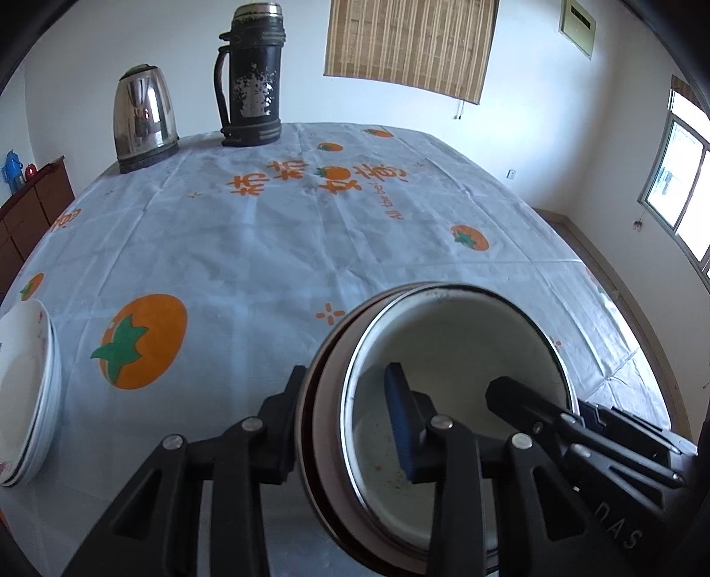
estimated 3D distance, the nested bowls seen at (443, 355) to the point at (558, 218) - 3.58 m
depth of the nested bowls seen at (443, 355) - 0.13 m
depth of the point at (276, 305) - 0.21 m
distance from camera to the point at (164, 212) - 0.28 m
